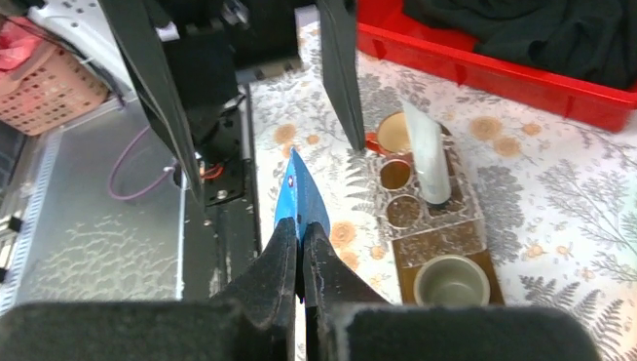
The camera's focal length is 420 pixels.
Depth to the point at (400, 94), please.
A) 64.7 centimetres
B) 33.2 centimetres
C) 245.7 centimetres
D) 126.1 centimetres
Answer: A)
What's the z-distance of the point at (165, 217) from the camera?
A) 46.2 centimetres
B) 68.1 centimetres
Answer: B)
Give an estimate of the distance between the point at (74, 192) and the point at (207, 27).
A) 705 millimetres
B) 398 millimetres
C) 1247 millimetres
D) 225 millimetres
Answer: A)
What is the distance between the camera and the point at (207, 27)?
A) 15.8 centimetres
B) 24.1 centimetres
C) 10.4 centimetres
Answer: B)
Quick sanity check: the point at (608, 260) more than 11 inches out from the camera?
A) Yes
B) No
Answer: A)
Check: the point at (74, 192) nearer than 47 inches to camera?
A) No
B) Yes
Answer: B)
